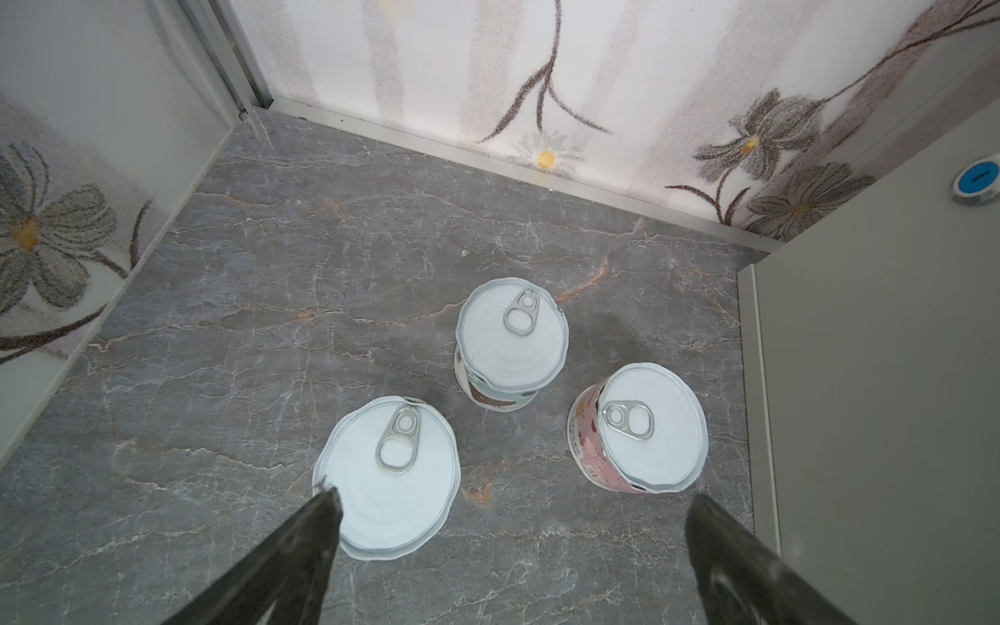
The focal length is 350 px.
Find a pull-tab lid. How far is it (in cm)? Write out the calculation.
Pixel: (512, 333)
Endpoints: (466, 302), (562, 367)
Size in the image = √((562 - 466)² + (367 - 302)²) = 116 px
Actual size ≈ 7.4 cm
Distance = focal length × actual size / size in the image = 350 × 7.4 / 116 = 22.3 cm
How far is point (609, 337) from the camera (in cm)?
30.8
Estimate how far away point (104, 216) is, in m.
0.27
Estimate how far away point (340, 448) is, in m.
0.18
